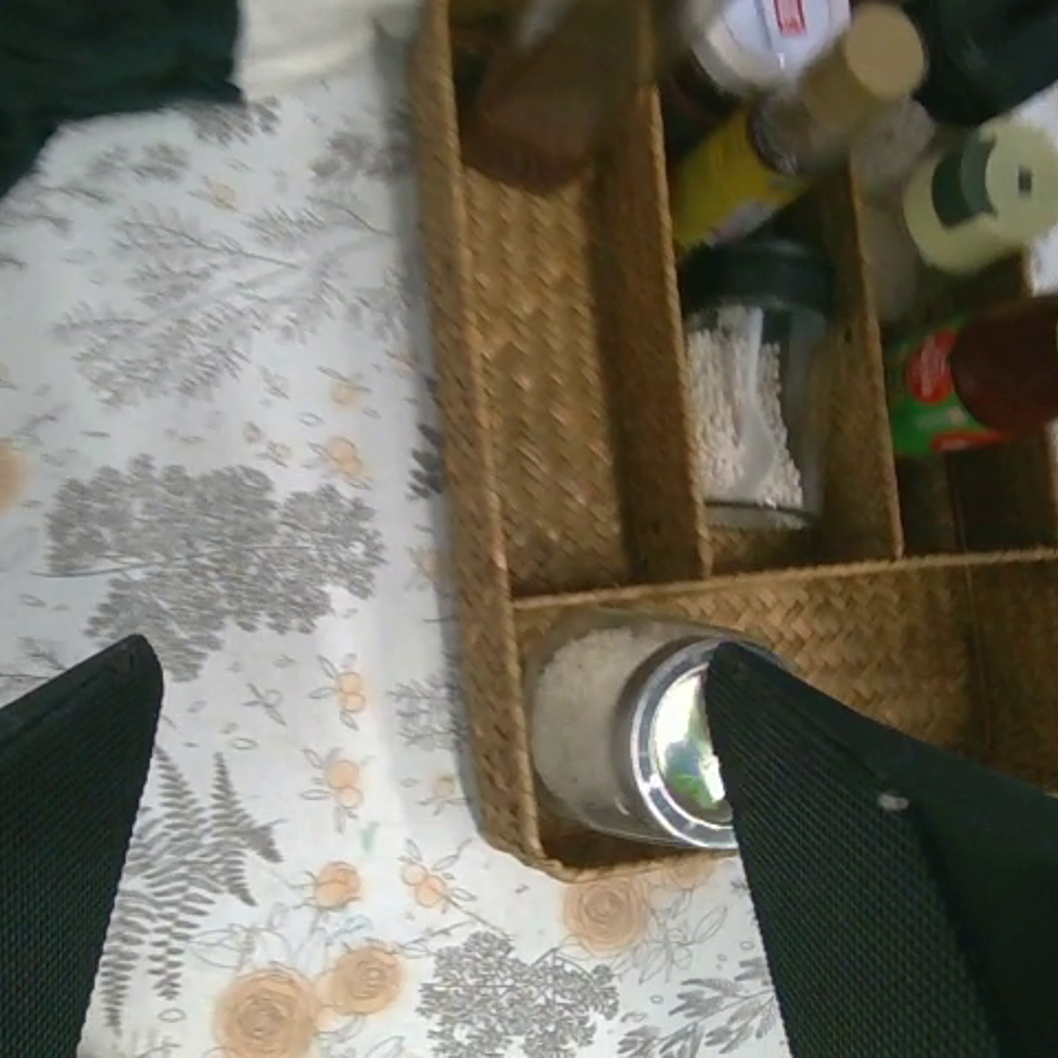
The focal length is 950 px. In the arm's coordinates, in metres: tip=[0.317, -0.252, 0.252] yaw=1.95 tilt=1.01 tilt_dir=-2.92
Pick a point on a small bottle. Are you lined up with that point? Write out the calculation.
Small bottle: pixel (1052, 353)
Going straight down, the gripper lands at: (296, 654)
Error right in the image ≈ 0.243 m
Error up in the image ≈ 0.104 m
Image right, in the arm's axes = (cos(yaw), sin(yaw)) = (cos(1.95), sin(1.95)) = (-0.370, 0.929)
Image up, in the arm's axes = (-sin(yaw), cos(yaw)) = (-0.929, -0.370)
Move = error right · image right + error up · image up = 0.243 · (-0.370, 0.929) + 0.104 · (-0.929, -0.370) = (-0.187, 0.187) m
Goal = tip + move = (0.317, -0.252) + (-0.187, 0.187) = (0.130, -0.065) m
Distance to move = √((-0.187)² + 0.187²) = 0.264 m
Lined up (within 0.02 m)? 0.264 ≥ 0.02, so no
